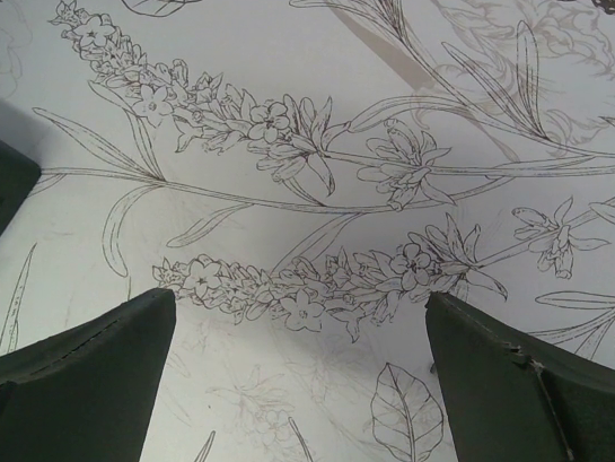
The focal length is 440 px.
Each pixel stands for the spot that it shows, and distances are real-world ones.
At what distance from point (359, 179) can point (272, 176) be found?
4.3 centimetres

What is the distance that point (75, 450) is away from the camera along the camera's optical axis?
0.277 ft

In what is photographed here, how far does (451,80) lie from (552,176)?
6.8cm

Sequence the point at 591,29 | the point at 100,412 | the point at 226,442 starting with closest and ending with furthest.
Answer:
the point at 100,412 < the point at 226,442 < the point at 591,29

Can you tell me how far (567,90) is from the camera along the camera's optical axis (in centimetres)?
22.2

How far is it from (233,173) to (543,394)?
0.176m

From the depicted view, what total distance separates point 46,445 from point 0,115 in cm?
22.1

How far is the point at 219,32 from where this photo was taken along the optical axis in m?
0.236

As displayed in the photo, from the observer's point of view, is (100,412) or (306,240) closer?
(100,412)

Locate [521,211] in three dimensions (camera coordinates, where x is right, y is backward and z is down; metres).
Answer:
(0.103, -0.213, -0.009)

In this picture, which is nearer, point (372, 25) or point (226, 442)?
point (226, 442)

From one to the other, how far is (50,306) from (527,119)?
25.5 cm

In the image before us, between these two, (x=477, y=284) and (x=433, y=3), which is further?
(x=433, y=3)

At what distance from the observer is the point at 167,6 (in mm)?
240

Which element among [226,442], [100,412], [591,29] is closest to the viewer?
[100,412]

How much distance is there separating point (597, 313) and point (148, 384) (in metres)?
0.198

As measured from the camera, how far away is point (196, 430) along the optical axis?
0.205 metres

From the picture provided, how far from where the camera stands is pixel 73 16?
241 mm

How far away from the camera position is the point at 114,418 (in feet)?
0.334

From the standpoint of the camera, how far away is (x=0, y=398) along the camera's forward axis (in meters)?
0.064

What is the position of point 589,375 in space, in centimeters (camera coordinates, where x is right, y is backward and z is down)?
(5.1, -7.8, 2.6)

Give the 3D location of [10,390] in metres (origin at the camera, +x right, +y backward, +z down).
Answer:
(-0.046, -0.067, 0.025)

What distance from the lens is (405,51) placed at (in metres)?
0.229
